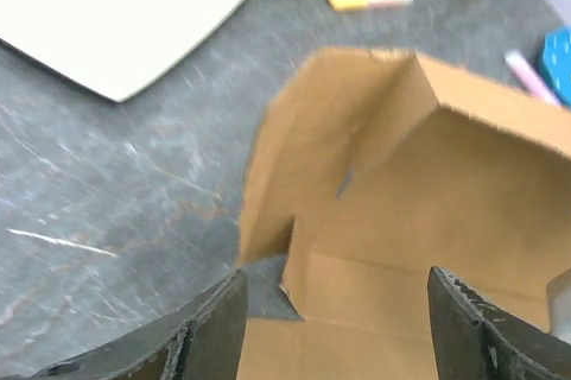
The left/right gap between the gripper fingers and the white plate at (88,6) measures 21.1 cm left.
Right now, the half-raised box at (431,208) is 21.6 cm from the gripper tips.
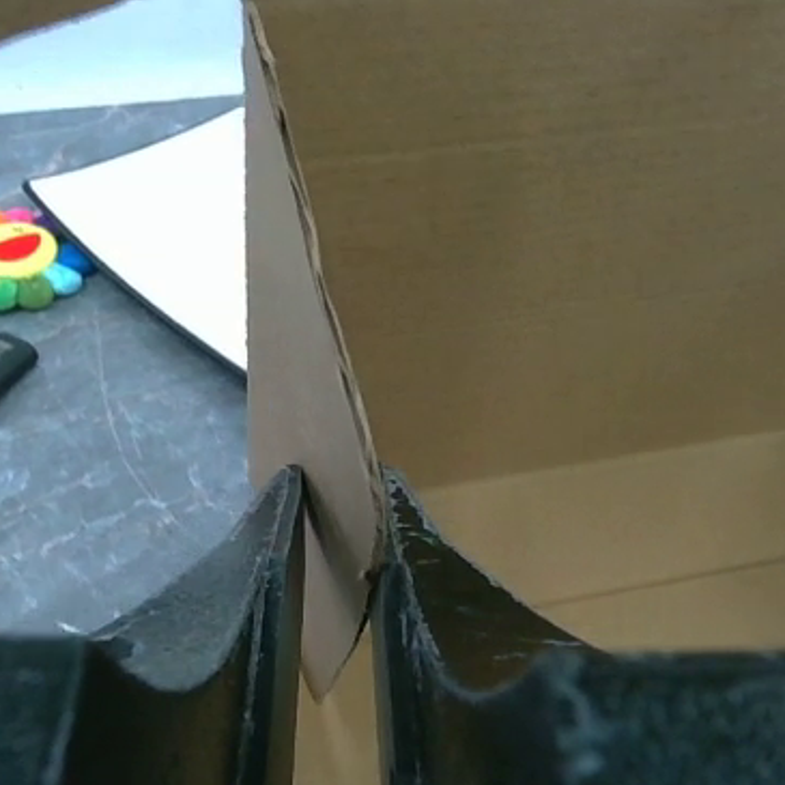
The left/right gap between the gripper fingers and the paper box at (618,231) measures 6.2 cm right.
